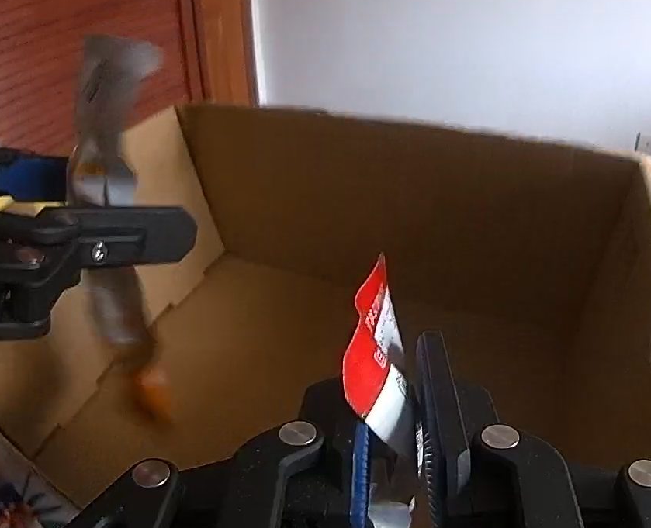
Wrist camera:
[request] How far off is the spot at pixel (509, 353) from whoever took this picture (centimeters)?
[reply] 26.5 cm.
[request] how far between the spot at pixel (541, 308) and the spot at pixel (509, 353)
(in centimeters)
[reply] 3.5 cm.
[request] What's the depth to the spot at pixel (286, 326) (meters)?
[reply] 0.305 m.
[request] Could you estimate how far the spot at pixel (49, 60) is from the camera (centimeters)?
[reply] 78.5 cm.
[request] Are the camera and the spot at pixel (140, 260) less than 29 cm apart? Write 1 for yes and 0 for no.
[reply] 1
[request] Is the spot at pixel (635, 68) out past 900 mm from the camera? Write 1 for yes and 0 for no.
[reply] 1
